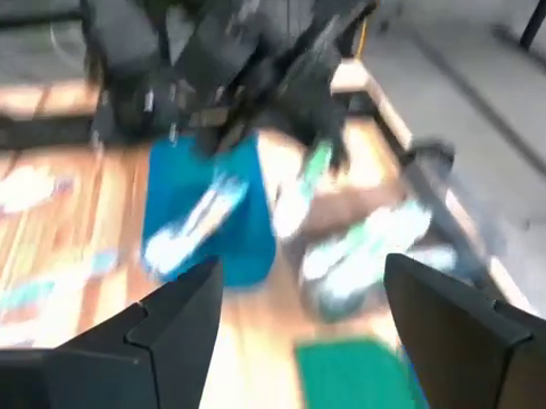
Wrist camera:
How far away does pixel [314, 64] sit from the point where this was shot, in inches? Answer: About 9.7 inches.
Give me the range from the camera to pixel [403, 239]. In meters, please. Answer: Close to 0.394 meters.
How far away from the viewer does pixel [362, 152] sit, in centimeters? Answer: Pixel [362, 152] sits about 54.4 centimeters away.
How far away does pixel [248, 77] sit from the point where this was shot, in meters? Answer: That's 0.259 meters.
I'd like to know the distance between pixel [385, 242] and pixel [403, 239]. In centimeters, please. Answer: Approximately 3.8 centimeters.
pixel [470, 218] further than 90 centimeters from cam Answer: nope
